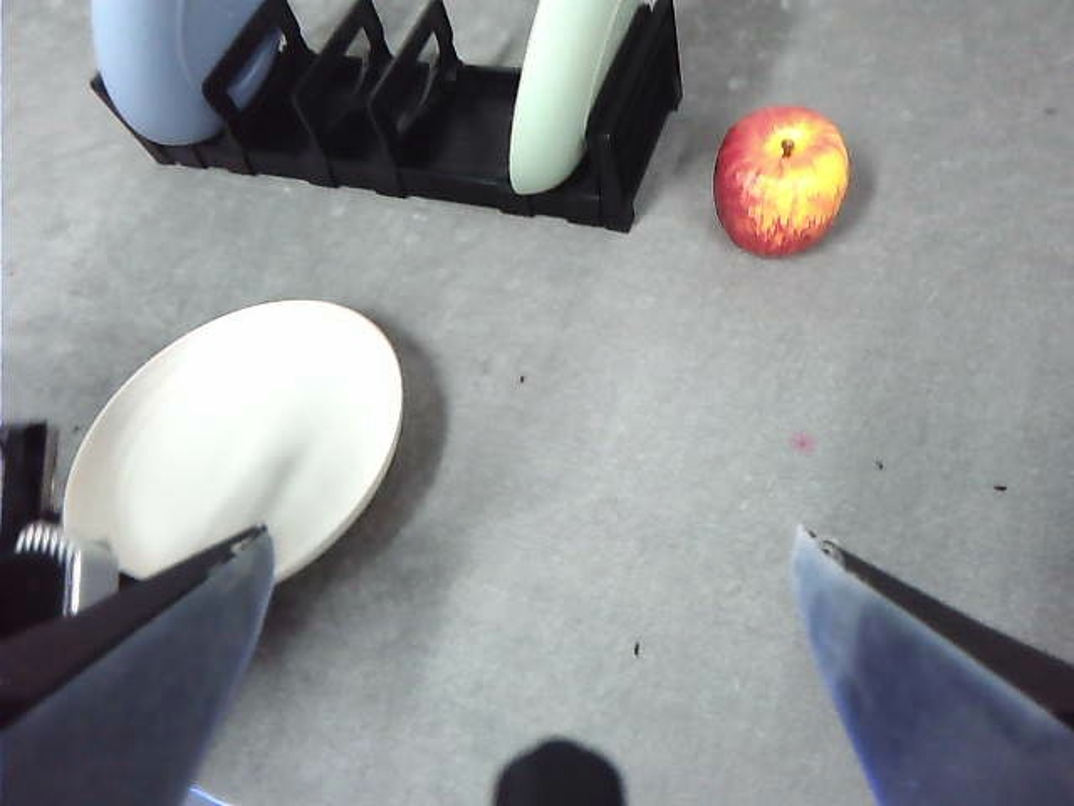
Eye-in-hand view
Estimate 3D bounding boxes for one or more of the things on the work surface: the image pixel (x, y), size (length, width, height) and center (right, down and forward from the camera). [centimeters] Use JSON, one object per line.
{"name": "red yellow apple", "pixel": [781, 177], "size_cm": [6.5, 5.9, 6.4], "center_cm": [13.3, -11.3, 41.5]}

